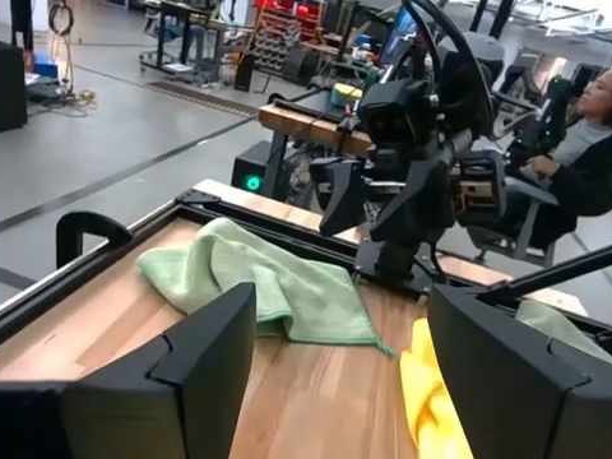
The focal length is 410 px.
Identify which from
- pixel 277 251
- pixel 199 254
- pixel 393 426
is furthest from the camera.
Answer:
pixel 277 251

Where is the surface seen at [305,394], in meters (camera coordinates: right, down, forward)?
(0.000, 0.168, 0.417)

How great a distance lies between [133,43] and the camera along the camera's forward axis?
18.316 ft

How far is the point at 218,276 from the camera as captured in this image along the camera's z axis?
0.488 m

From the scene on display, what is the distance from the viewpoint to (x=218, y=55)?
4821mm

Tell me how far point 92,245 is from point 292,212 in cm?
35.1

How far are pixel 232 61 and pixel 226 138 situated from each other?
1804mm

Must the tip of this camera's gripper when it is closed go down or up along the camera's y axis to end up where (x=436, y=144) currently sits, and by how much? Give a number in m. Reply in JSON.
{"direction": "up", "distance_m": 0.097}

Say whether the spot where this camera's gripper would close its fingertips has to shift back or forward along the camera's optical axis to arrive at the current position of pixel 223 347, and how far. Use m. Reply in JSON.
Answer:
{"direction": "back", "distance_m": 0.032}

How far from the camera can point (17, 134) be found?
2710mm

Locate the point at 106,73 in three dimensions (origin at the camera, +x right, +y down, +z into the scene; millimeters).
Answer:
(-2176, -1704, 4522)

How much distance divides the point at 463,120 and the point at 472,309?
31.4 cm

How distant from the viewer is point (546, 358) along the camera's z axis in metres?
0.065

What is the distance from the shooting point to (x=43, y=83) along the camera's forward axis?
10.656ft

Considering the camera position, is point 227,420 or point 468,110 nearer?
point 227,420

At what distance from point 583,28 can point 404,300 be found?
13.540 ft

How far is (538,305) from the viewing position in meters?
0.588

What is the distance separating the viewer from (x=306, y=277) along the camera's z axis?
0.585 m

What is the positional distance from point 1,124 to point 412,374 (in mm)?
3091

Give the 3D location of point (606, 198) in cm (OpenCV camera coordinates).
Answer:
(96.6, -10.0, 129.9)

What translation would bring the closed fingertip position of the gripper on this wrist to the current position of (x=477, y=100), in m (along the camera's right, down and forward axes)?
(0.135, -0.131, 0.241)

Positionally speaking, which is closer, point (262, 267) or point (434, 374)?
point (434, 374)

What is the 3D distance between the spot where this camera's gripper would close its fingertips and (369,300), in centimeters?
49.3

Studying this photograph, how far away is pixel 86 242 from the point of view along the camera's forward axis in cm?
56.4

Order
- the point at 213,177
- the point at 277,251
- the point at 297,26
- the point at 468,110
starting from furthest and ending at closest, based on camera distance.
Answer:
the point at 297,26 → the point at 213,177 → the point at 277,251 → the point at 468,110

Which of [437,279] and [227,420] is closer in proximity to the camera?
[227,420]

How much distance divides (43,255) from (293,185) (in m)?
1.141
